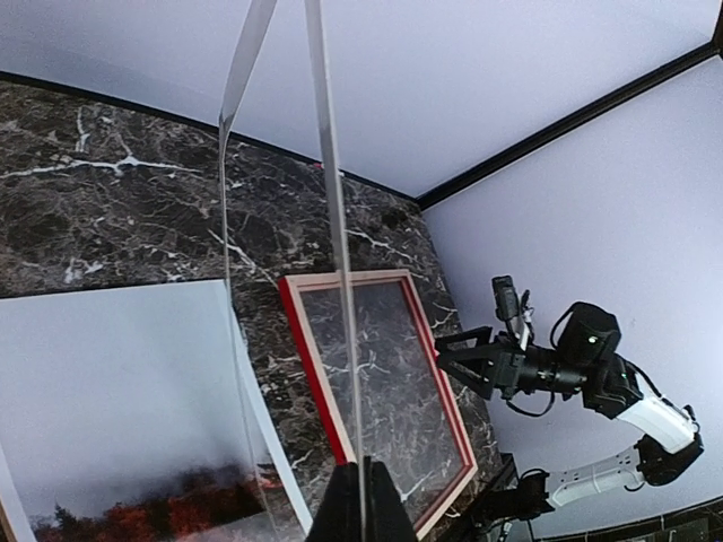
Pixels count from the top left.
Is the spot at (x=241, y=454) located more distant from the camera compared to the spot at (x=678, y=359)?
no
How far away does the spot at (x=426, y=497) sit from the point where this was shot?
0.562 m
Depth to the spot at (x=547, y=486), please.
0.608 m
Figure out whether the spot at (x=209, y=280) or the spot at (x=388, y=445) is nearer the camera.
the spot at (x=209, y=280)
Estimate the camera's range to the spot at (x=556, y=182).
0.856 m
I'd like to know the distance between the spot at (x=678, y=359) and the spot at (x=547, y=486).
0.418 m
